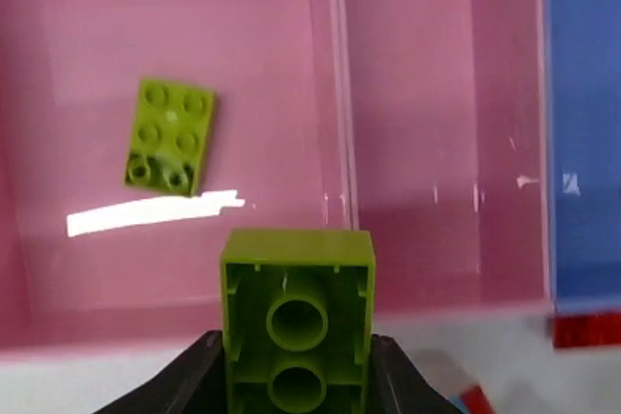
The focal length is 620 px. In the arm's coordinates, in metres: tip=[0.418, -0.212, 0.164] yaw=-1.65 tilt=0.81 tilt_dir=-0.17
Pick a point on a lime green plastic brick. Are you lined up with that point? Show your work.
Lime green plastic brick: pixel (295, 292)
Where the gripper would land if lowered vertically: (288, 349)
Gap right in the picture ≈ 0.001 m
Gap up in the picture ≈ 0.015 m
Picture right, in the arm's axes = (cos(yaw), sin(yaw)) = (cos(-1.65), sin(-1.65)) = (-0.079, -0.997)
Picture up, in the arm's axes = (-sin(yaw), cos(yaw)) = (0.997, -0.079)
Move = gap right * picture right + gap up * picture up = 0.001 * (-0.079, -0.997) + 0.015 * (0.997, -0.079) = (0.015, -0.002) m
Goal = tip + move = (0.418, -0.212) + (0.015, -0.002) = (0.433, -0.214) m
Distance to move = sqrt(0.015^2 + (-0.002)^2) = 0.015 m
Lined up (within 0.02 m)? 0.015 < 0.02, so yes
